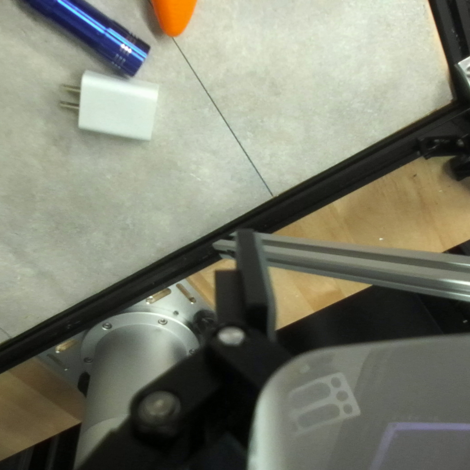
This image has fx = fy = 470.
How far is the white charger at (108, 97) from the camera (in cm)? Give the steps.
True size ~ 3.9 cm
Edges: (103, 132), (112, 77)
Apparent size = sqrt((112 - 103)**2 + (132 - 77)**2) = 56 px
Distance = focal length * true size / apparent size = 470 * 3.9 / 56 = 32.7 cm
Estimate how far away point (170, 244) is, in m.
0.43
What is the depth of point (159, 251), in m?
0.43
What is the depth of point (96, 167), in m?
0.38
